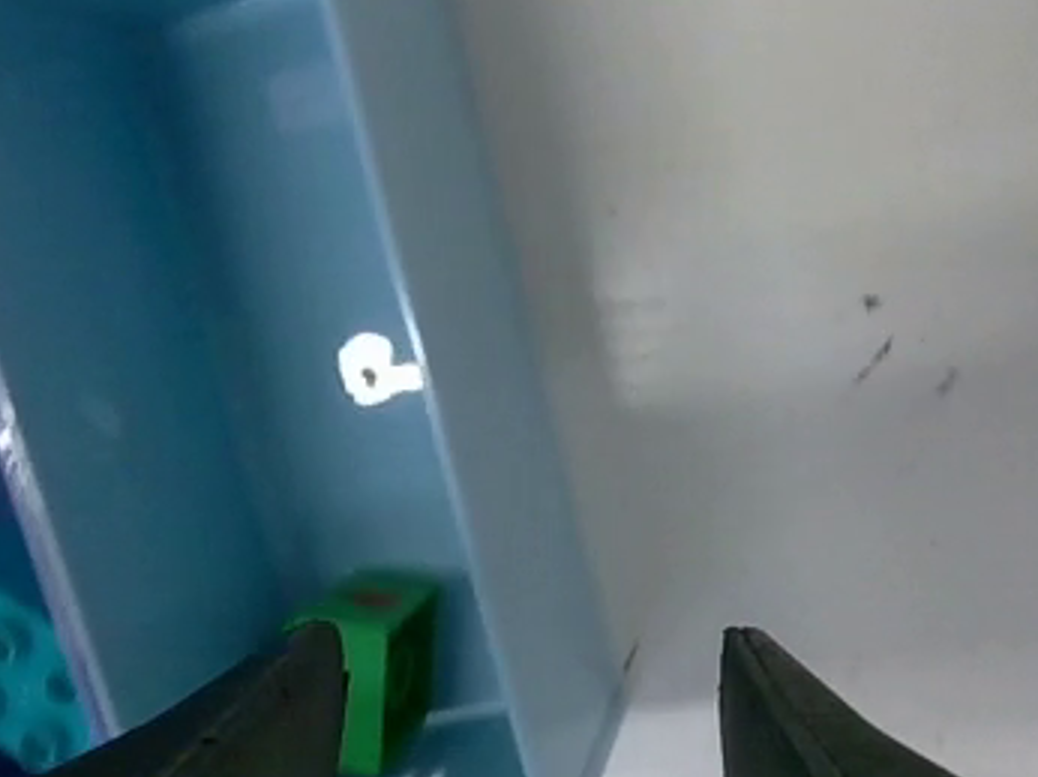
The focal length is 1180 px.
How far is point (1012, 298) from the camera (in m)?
0.224
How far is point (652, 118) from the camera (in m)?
0.230
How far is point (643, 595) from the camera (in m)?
0.252
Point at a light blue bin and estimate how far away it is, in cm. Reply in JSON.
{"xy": [175, 88], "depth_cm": 24.4}
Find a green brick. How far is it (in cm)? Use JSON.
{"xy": [382, 613], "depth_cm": 23.7}
